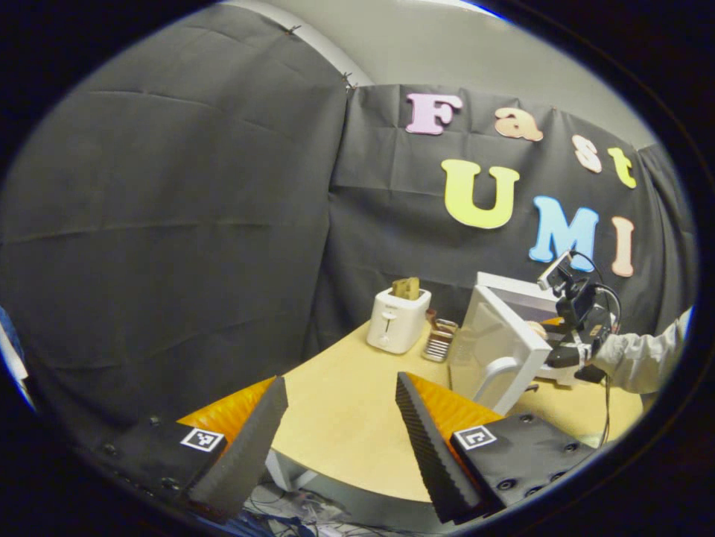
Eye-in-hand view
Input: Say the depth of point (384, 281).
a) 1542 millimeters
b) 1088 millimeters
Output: b) 1088 millimeters
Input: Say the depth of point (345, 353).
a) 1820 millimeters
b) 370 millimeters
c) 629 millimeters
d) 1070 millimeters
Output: c) 629 millimeters
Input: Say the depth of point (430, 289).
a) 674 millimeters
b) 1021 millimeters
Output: b) 1021 millimeters
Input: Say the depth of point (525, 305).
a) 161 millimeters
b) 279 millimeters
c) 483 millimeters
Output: c) 483 millimeters
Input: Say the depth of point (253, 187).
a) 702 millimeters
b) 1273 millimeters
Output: a) 702 millimeters
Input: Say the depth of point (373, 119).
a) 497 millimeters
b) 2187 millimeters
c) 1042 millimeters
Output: c) 1042 millimeters
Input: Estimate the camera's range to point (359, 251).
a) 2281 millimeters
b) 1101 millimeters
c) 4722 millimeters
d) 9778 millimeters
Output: b) 1101 millimeters
